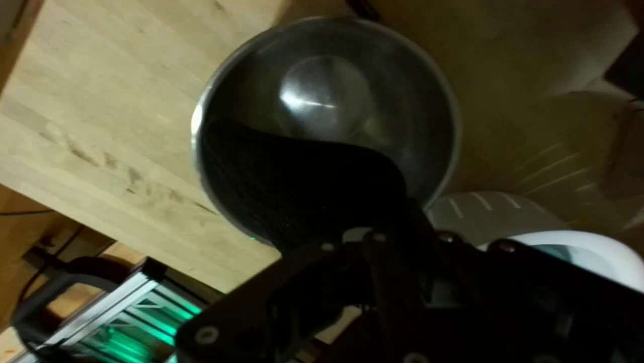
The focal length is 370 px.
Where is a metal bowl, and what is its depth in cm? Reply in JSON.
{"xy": [329, 79], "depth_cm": 37.7}
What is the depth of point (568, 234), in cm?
30.6
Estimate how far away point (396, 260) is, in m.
0.106
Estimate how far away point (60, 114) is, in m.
0.386
